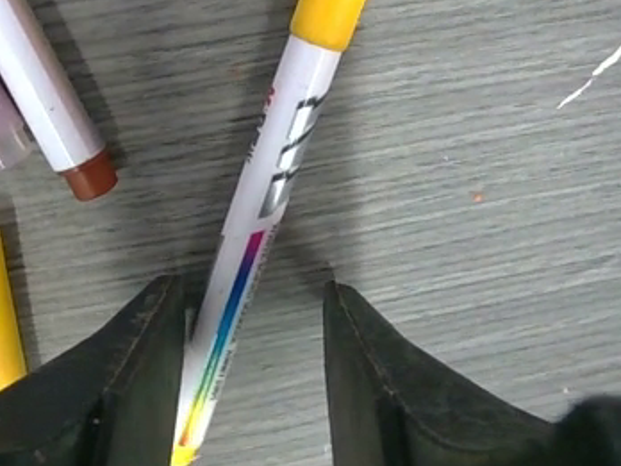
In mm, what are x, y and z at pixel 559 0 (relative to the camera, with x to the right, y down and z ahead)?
(47, -44, 134)

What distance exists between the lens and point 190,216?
0.142 metres

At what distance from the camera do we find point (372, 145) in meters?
0.141

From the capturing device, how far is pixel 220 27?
12.7 cm

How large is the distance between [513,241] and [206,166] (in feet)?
0.226

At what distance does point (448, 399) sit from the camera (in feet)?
0.281

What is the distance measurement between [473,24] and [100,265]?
0.089 metres

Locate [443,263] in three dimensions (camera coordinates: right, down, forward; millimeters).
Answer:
(29, 7, 156)

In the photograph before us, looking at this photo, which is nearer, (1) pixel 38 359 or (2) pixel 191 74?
(2) pixel 191 74

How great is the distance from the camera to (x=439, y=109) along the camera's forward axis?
140 millimetres

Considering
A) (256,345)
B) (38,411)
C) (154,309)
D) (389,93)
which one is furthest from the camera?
(256,345)

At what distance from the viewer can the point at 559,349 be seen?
171mm

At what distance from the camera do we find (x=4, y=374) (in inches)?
5.57

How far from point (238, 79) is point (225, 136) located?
12mm

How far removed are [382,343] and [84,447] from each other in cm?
5.2

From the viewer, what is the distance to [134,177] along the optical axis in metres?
0.137

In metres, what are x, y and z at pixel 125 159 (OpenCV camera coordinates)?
(-0.036, -0.014, 0.135)

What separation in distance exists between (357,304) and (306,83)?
1.57 inches

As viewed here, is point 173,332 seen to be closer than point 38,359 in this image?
Yes

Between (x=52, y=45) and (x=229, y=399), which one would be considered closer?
(x=52, y=45)

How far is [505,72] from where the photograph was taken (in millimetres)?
139

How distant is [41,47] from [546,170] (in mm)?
103

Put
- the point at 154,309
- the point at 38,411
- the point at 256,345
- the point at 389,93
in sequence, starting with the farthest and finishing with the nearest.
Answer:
the point at 256,345 > the point at 389,93 > the point at 154,309 > the point at 38,411
